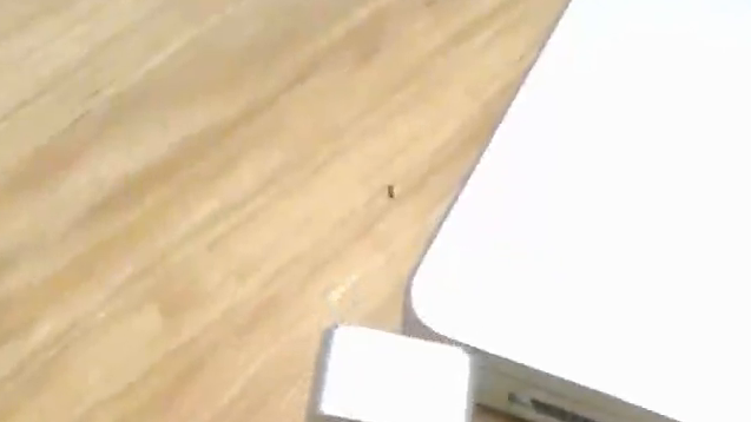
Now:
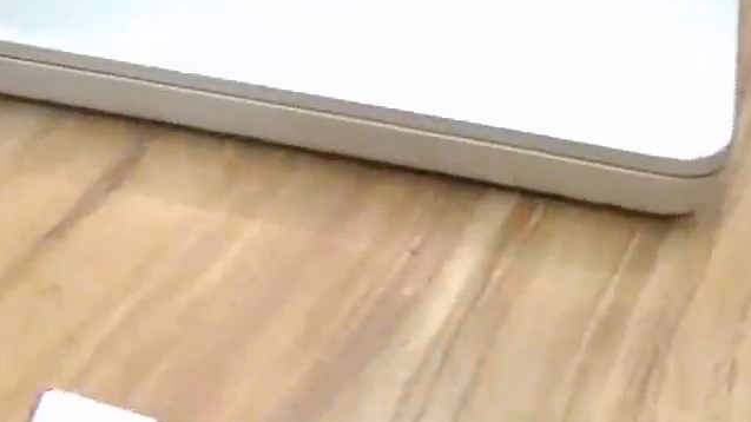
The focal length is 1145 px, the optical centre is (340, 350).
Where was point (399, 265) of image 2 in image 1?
out of view
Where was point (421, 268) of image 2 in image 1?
out of view
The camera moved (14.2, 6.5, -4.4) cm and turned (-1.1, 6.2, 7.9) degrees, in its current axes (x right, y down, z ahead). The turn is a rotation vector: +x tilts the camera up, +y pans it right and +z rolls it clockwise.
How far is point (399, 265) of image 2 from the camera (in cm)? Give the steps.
Match in image 1: out of view, so can't triangulate
Depth by eye ~ 18.0 cm
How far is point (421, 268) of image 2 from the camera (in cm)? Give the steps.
Match in image 1: out of view, so can't triangulate
Depth by eye ~ 18.0 cm
